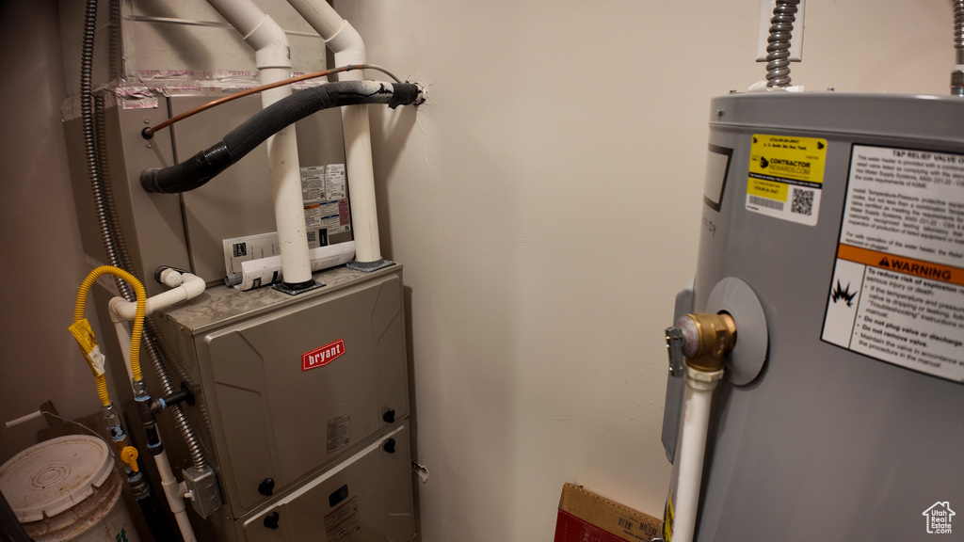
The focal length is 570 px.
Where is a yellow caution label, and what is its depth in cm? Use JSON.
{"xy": [786, 177], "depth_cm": 62.8}
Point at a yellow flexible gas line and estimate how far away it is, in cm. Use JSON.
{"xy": [88, 333], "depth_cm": 123.7}
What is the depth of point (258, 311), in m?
1.234
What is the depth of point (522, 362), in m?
1.490
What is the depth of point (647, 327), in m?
1.247
